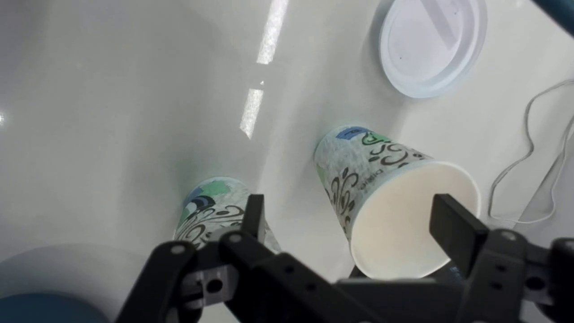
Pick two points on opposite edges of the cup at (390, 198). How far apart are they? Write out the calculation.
True span: about 8.3 cm
Opposite edges: (361, 270), (411, 148)
Span in the image = sqrt((411 - 361)^2 + (270 - 148)^2) = 132 px
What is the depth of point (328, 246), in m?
0.347
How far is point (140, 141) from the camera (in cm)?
25.2
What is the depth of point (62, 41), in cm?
21.4
